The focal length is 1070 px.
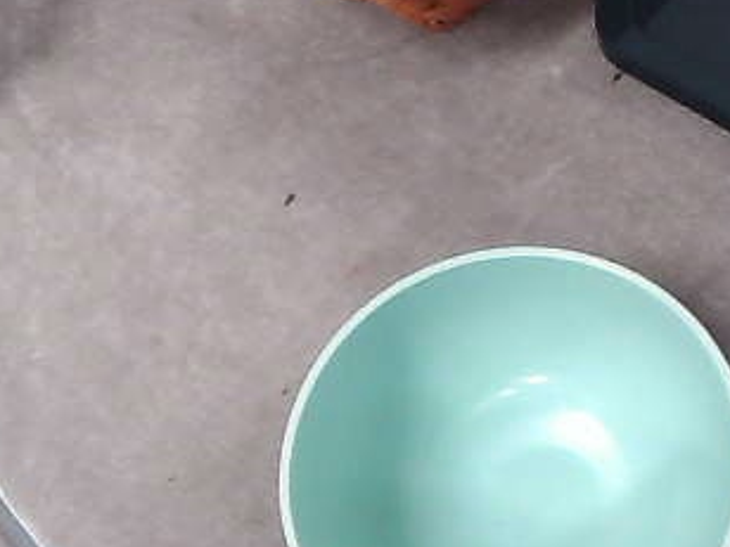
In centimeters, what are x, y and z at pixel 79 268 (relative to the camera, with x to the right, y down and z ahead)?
(-11.2, -0.2, 41.7)

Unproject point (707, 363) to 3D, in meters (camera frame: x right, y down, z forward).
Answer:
(0.084, 0.022, 0.267)

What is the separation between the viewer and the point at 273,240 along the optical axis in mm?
393

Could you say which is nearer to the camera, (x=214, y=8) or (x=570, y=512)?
(x=570, y=512)

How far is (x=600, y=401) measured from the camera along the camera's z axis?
12.44 inches

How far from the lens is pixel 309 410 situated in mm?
292

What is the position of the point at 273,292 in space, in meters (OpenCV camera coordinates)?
(-0.033, 0.007, 0.383)

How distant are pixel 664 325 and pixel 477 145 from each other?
123mm

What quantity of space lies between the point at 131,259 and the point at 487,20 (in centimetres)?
16.0

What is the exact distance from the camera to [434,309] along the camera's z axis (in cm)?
30.9

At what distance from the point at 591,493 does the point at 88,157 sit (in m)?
0.250

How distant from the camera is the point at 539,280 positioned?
0.301 metres

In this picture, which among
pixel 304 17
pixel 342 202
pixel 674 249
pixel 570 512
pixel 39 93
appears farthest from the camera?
pixel 39 93

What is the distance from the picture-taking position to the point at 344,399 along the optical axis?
11.93 inches

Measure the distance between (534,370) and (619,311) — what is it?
3.9 cm

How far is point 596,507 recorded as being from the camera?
0.308 m

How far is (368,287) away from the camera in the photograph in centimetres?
37.2

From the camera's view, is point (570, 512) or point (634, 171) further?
point (634, 171)

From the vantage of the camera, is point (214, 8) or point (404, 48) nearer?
point (404, 48)

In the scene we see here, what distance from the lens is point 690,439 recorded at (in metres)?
0.280

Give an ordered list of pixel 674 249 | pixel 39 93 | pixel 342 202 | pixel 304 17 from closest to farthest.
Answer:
pixel 674 249 → pixel 342 202 → pixel 304 17 → pixel 39 93

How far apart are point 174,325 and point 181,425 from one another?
0.040 m

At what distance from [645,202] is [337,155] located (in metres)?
0.114
